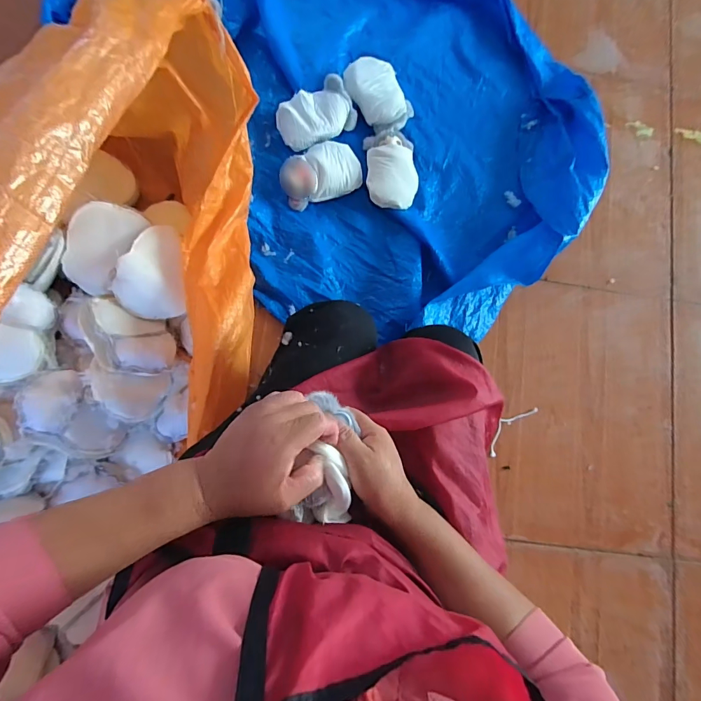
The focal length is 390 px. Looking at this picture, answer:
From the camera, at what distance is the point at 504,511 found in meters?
0.840

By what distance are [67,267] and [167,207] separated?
0.739 feet

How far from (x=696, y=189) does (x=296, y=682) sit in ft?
4.407

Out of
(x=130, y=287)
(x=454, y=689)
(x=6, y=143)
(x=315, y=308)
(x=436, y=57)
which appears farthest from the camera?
(x=436, y=57)

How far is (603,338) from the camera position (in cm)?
90.7

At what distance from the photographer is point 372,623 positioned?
0.222 m

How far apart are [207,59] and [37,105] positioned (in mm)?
398

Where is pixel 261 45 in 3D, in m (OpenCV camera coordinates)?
(-0.219, -0.748, 0.945)

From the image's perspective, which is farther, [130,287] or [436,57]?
[436,57]

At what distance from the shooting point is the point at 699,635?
82.4cm

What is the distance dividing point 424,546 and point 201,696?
23.5 centimetres

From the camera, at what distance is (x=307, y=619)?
0.694ft

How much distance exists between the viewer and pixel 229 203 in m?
0.770

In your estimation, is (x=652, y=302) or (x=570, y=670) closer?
(x=570, y=670)

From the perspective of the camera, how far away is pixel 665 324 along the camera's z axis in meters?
0.927

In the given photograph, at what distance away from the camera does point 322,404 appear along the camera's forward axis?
398 millimetres

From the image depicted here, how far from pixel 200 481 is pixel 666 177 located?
4.136ft

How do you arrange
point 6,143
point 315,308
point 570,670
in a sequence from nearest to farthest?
point 570,670 < point 6,143 < point 315,308

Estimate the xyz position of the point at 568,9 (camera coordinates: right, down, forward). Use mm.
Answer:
(578, -903, 1022)

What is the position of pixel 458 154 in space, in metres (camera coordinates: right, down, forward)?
(0.265, -0.478, 0.942)

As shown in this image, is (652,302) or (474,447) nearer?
(474,447)

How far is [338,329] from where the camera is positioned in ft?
1.782

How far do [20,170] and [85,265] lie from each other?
38.3 centimetres
